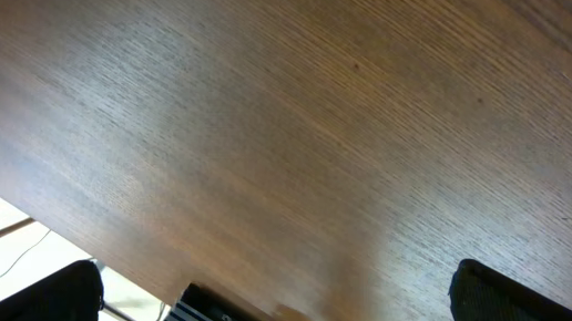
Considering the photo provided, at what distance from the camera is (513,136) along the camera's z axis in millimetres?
192

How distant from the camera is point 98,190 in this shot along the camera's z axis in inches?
12.32

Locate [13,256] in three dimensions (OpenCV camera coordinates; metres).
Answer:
(-1.289, 0.454, 1.680)

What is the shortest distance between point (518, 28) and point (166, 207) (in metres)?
0.266

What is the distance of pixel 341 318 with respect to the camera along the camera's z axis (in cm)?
31.0

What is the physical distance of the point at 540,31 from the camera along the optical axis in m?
0.164

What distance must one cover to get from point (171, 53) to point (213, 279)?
0.680 ft

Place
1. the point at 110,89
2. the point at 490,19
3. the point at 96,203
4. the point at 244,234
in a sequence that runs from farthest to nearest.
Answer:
the point at 96,203
the point at 244,234
the point at 110,89
the point at 490,19

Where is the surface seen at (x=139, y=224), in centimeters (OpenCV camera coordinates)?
(-13.1, 5.7, 32.1)

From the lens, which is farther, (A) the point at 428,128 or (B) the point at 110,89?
(B) the point at 110,89

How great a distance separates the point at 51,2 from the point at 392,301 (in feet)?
1.057

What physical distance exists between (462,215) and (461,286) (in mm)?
148

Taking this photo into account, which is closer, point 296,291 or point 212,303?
point 296,291

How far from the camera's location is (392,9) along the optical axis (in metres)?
0.176

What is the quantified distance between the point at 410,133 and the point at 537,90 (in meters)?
0.063

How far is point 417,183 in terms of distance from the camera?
22.2 centimetres

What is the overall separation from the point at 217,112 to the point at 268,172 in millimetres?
53

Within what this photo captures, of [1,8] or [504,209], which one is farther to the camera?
[1,8]

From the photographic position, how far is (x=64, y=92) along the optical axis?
265 mm

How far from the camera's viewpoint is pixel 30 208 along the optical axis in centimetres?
35.7

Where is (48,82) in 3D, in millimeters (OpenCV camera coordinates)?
(-179, -59, 264)

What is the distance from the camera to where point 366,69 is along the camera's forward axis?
0.195m

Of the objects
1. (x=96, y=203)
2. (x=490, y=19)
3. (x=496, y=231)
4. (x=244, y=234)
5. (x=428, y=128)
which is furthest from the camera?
(x=96, y=203)
